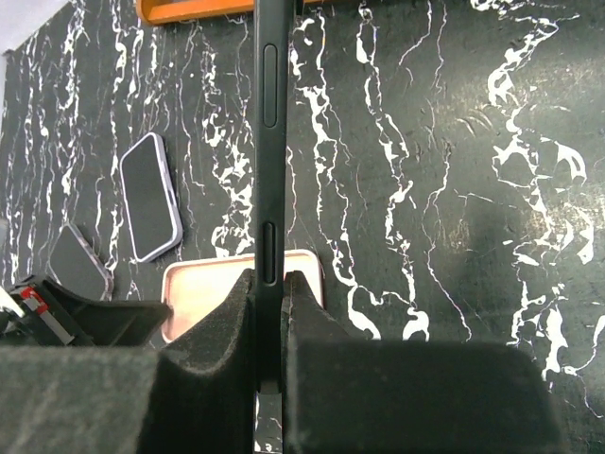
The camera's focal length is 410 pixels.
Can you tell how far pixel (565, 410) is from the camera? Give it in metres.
around 0.249 m
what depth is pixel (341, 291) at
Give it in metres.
around 0.343 m
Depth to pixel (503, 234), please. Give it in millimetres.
around 283 mm
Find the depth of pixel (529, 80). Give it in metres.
around 0.288 m
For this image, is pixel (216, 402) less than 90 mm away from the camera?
yes
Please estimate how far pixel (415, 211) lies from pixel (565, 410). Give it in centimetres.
around 16.0 cm
